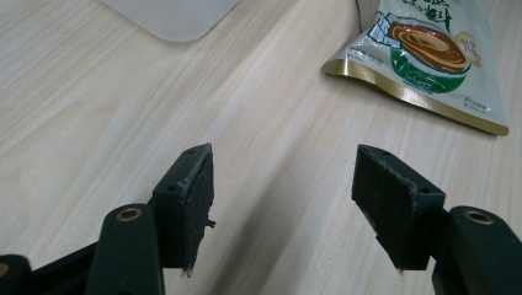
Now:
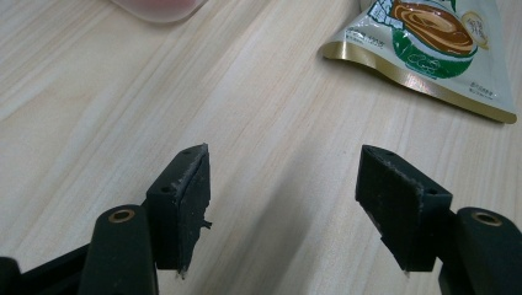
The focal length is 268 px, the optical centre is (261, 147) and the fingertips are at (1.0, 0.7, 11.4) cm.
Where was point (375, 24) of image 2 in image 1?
[374, 44]
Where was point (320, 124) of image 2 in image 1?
[324, 135]
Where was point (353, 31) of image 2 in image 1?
[354, 50]
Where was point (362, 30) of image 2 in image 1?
[362, 48]
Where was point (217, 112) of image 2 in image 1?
[229, 123]
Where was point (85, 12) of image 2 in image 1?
[111, 32]
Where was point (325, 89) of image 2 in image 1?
[328, 102]
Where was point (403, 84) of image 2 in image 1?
[401, 98]
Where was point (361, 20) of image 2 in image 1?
[361, 40]
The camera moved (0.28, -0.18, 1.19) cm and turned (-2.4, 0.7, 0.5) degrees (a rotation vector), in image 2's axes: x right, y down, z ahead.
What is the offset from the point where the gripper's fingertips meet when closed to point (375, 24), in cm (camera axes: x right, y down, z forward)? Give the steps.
Same point in image 1: (374, 44)
Lens distortion: small
Corrected for the turn = (374, 44) rotated by (2.4, -0.7, -0.5) degrees = (371, 30)
Shift in y = 30 - 24 = 6 px, too small to triangulate
Depth ≈ 15.0 cm
Right of the camera ≈ 6.5 cm
Down from the camera ≈ -7.0 cm
From the fingertips = (right, down, depth) - fingertips = (6.5, -7.0, 15.0) - (1.0, 0.7, 11.4) = (5.5, -7.7, 3.6) cm
Between the fingers? no
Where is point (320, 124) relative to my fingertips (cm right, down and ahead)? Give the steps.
Same point in image 1: (324, 135)
Lens distortion: small
Corrected for the turn = (324, 135) rotated by (2.4, -0.7, -0.5) degrees = (321, 123)
Shift in x = 321 - 320 = 1 px, too small to triangulate
Depth ≈ 14.7 cm
Right of the camera = (x - centre x) · depth / focal length = (320 - 261) · 14.7 / 268 = 3.2 cm
Down from the camera = (y - centre y) · depth / focal length = (124 - 147) · 14.7 / 268 = -1.3 cm
From the fingertips = (right, down, depth) - fingertips = (3.2, -1.3, 14.7) - (1.0, 0.7, 11.4) = (2.2, -2.0, 3.3) cm
Between the fingers? no
